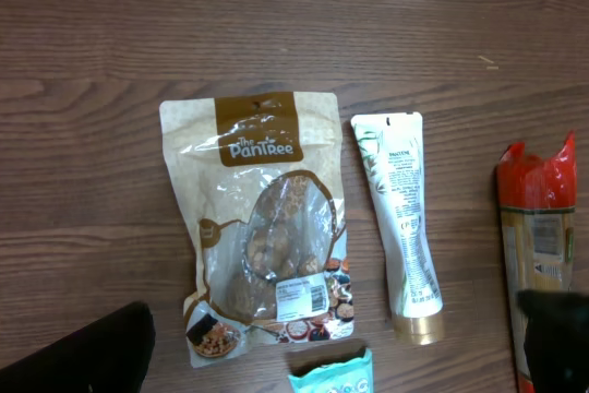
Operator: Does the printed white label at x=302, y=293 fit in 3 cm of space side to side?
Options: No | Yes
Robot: No
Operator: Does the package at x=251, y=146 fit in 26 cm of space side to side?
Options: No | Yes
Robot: Yes
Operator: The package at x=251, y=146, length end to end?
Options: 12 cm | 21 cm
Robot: 21 cm
